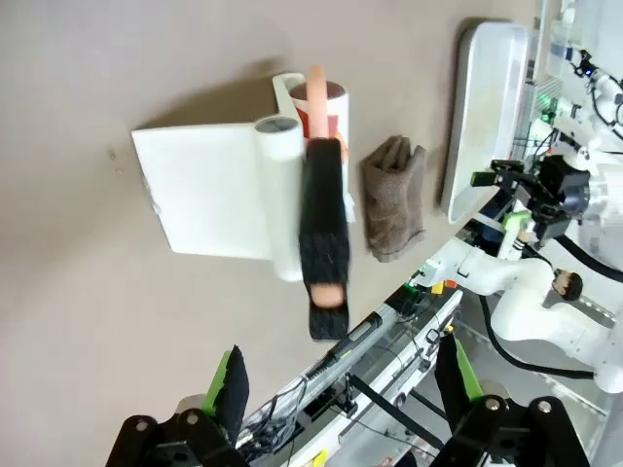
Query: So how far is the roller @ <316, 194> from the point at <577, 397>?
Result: 375.6 centimeters.
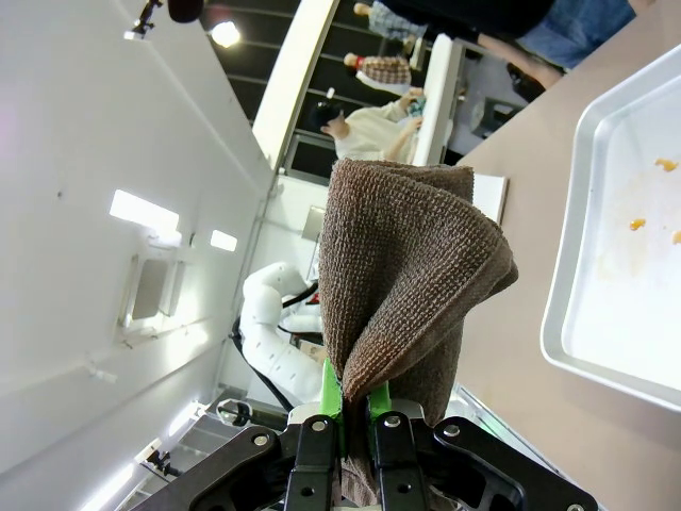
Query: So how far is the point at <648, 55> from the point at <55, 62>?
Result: 213.6 centimeters.
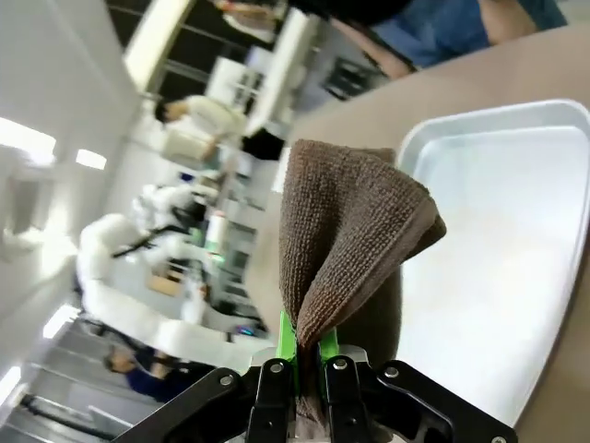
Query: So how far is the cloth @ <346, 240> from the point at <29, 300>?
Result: 415.2 centimeters.
